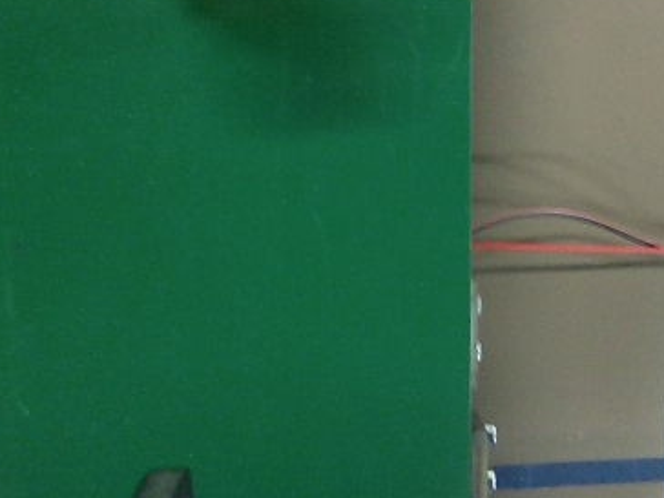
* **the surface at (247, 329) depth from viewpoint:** 249 mm
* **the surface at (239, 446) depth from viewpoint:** 255 mm
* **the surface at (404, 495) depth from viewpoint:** 260 mm
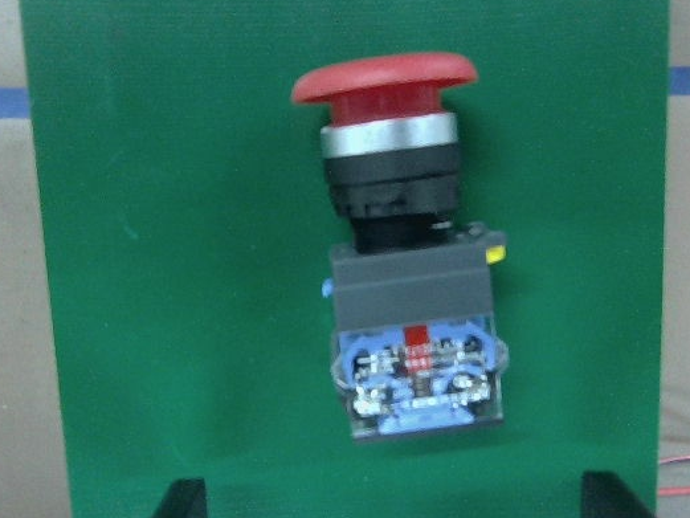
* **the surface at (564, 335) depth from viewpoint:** 152 mm
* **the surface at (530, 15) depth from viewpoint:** 143 mm
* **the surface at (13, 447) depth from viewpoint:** 224 mm
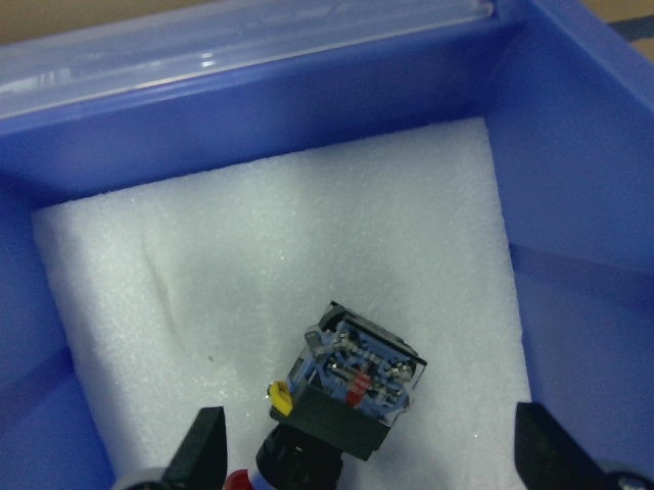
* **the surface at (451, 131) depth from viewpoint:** 180 mm
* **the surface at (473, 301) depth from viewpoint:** 184 mm
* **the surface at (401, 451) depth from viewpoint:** 188 mm
